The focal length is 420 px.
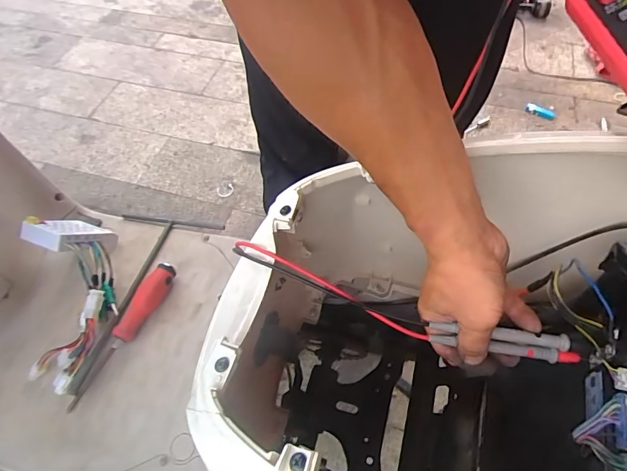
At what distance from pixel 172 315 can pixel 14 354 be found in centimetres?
20.9

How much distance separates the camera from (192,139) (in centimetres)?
122.4

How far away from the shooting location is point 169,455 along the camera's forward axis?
485 mm

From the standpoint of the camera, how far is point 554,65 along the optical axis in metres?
1.369

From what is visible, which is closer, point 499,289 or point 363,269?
point 499,289

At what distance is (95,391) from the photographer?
51.8 centimetres

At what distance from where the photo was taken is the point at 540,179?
406 millimetres

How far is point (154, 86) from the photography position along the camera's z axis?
132.6 centimetres

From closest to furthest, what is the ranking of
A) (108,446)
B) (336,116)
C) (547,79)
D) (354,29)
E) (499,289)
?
(354,29)
(336,116)
(499,289)
(108,446)
(547,79)

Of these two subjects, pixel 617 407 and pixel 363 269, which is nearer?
pixel 617 407

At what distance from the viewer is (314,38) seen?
0.751 feet

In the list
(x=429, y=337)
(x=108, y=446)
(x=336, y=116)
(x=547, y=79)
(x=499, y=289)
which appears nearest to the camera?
(x=336, y=116)

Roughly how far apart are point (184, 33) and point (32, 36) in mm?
693

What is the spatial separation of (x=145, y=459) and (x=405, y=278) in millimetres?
377

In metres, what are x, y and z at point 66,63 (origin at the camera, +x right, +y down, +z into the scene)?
(-0.841, -0.586, 1.441)

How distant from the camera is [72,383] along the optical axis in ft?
1.694

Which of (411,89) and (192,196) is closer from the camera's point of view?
(411,89)

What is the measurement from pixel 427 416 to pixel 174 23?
1.590 meters

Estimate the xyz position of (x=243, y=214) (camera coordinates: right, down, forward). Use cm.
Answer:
(-17.9, -5.5, 107.7)

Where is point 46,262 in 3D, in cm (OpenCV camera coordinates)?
(-40.3, 4.0, 63.9)

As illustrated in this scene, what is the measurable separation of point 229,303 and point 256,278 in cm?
3.0

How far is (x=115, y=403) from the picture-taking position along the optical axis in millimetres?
515

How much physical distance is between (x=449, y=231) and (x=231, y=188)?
2.918ft
